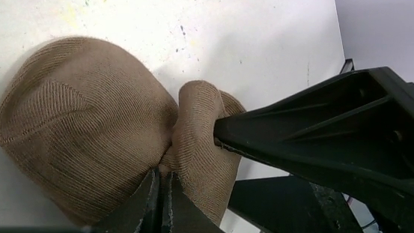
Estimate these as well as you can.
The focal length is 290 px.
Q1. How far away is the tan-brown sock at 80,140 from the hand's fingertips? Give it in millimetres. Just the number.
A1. 50

